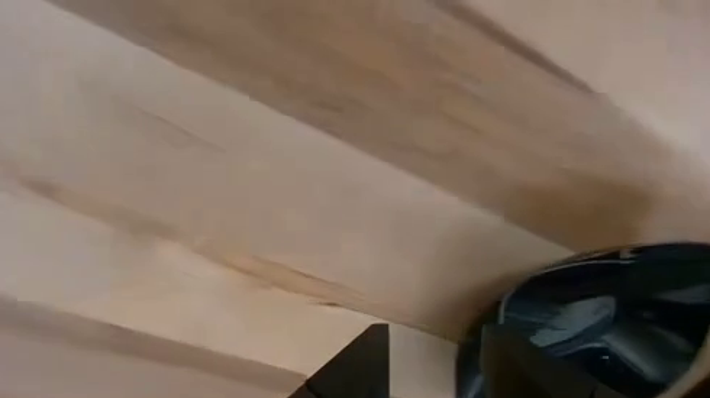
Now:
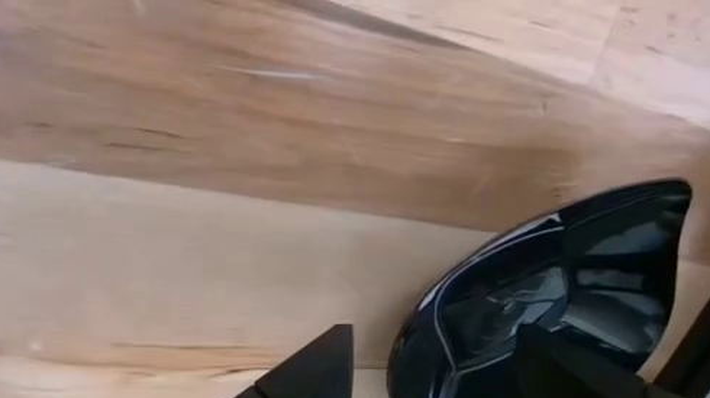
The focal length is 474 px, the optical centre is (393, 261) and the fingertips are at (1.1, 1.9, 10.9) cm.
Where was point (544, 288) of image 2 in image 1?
[596, 307]
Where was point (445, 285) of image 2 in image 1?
[521, 282]
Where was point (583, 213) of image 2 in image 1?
[651, 255]
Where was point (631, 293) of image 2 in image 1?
[672, 332]
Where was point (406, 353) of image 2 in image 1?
[475, 335]
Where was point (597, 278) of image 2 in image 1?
[647, 312]
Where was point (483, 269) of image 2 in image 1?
[556, 277]
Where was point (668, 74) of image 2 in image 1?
out of view
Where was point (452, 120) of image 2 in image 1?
[573, 152]
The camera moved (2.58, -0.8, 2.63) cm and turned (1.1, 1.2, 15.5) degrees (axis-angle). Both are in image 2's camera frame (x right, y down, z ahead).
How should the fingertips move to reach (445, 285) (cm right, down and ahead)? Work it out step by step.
Match in image 1: (521, 282)
Lens distortion: small
With the camera's turn undone = (521, 282) rotated by (-1.1, -1.2, -15.5) degrees = (513, 257)
Shift in x = 513 - 445 = 68 px
Pixels from centre = 513 - 393 = 120 px
Depth = (focal length · move right - pixels from centre · move ahead) / shift = (474 · 2.58 - 120 · 2.63) / 68 = (1222.92 - 315.6) / 68 = 907.32 / 68 = 13.3 cm
Right of the camera = (x - centre x) · depth / focal length = (445 - 393) · 13.3 / 474 = 1.5 cm
Down from the camera = (y - centre y) · depth / focal length = (285 - 261) · 13.3 / 474 = 0.7 cm
Offset = (right, down, depth) - fingertips = (1.5, 0.7, 13.3) - (1.1, 1.9, 10.9) = (0.4, -1.2, 2.4) cm
Between the fingers? no
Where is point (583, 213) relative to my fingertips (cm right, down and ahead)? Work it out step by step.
Match in image 1: (651, 255)
Lens distortion: small
With the camera's turn undone = (651, 255) rotated by (-1.1, -1.2, -15.5) degrees = (628, 197)
Shift in x = 628 - 583 = 45 px
Pixels from centre = 628 - 393 = 235 px
Depth = (focal length · move right - pixels from centre · move ahead) / shift = (474 · 2.58 - 235 · 2.63) / 45 = (1222.92 - 618.05) / 45 = 604.87 / 45 = 13.4 cm
Right of the camera = (x - centre x) · depth / focal length = (583 - 393) · 13.4 / 474 = 5.4 cm
Down from the camera = (y - centre y) · depth / focal length = (213 - 261) · 13.4 / 474 = -1.4 cm
Offset = (right, down, depth) - fingertips = (5.4, -1.4, 13.4) - (1.1, 1.9, 10.9) = (4.3, -3.3, 2.5) cm
Between the fingers? no
